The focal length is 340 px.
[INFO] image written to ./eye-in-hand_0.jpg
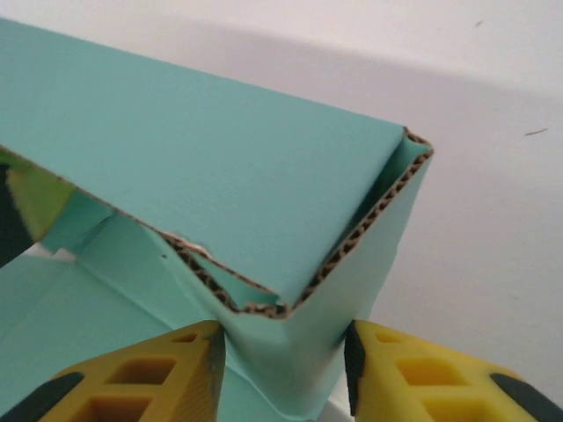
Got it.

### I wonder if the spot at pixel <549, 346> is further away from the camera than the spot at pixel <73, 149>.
yes

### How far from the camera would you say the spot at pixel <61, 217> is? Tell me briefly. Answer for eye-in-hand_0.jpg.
About 14.9 cm.

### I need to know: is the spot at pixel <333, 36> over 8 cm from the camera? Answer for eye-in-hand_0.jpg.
yes

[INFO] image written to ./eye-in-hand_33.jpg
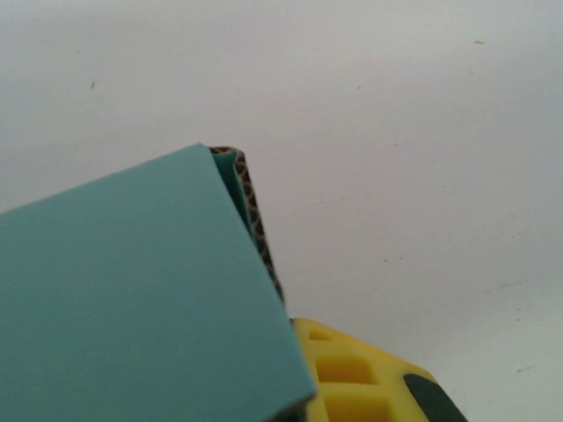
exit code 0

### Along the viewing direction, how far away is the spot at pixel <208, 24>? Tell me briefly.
It's roughly 17.3 cm from the lens.

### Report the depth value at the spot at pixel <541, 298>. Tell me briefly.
Estimated at 14.6 cm.

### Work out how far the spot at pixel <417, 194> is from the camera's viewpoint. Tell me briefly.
Estimated at 15.5 cm.

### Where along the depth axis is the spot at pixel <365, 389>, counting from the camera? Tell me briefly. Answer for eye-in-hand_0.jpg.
The camera is 7.4 cm from the spot at pixel <365, 389>.

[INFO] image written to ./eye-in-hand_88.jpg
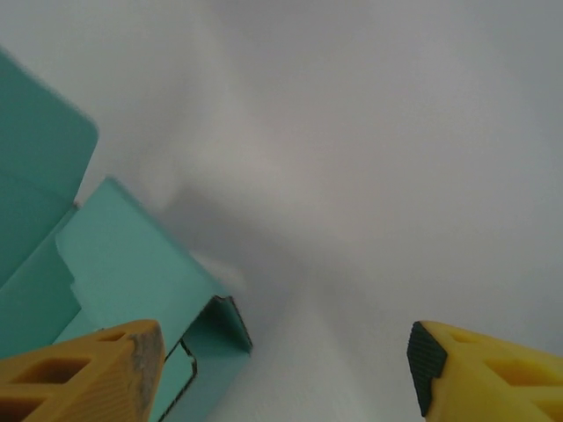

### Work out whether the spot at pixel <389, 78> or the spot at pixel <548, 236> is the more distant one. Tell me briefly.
My answer is the spot at pixel <389, 78>.

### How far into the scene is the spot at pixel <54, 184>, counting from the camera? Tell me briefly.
Around 15.3 cm.

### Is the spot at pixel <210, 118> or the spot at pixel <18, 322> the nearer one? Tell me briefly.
The spot at pixel <18, 322>.

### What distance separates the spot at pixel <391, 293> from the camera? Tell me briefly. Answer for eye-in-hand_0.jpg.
It's roughly 13.8 cm from the lens.

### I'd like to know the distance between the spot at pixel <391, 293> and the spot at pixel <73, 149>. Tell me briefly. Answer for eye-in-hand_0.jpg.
Roughly 11.9 cm.

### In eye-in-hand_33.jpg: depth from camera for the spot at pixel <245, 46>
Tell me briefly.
17.1 cm from the camera.

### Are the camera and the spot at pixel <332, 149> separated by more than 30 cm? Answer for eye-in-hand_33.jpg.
no

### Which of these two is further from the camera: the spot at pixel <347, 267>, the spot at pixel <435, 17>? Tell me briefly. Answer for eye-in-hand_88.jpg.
the spot at pixel <435, 17>

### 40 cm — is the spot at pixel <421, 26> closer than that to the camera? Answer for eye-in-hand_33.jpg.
yes

